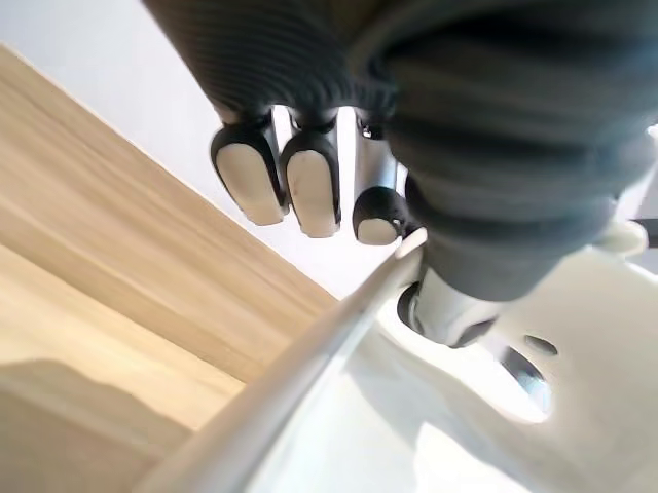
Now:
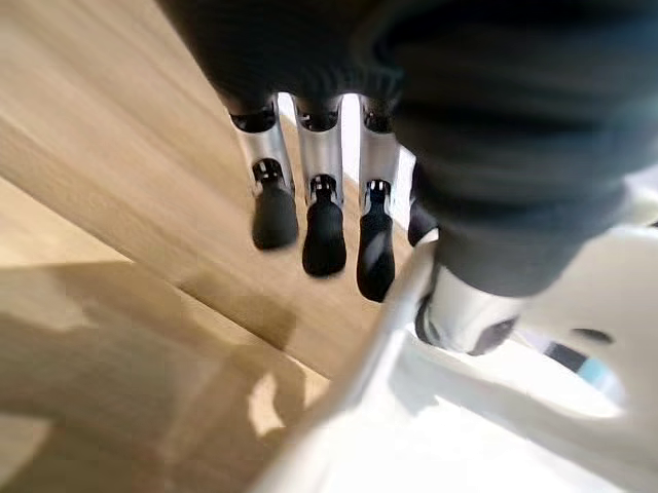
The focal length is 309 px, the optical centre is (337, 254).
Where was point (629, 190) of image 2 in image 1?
on the gripper
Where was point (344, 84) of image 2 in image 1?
on the gripper
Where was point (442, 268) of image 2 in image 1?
on the gripper
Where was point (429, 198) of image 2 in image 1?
on the gripper
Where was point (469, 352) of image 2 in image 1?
on the gripper
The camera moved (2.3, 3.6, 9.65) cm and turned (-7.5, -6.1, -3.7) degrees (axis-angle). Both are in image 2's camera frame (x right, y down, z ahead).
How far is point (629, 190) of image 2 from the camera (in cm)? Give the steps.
In image 1: it moves with the camera, so can't triangulate
Depth by eye: about 5.0 cm
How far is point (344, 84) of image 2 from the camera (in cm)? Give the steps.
In image 1: it moves with the camera, so can't triangulate
Depth by eye: about 6.5 cm
